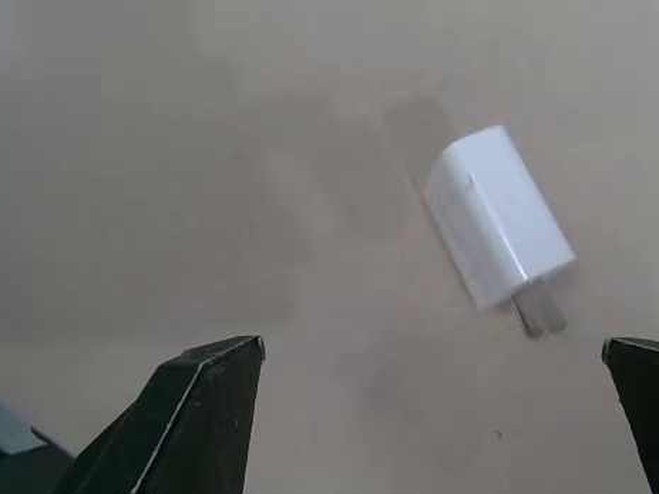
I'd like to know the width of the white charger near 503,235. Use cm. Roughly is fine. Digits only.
3
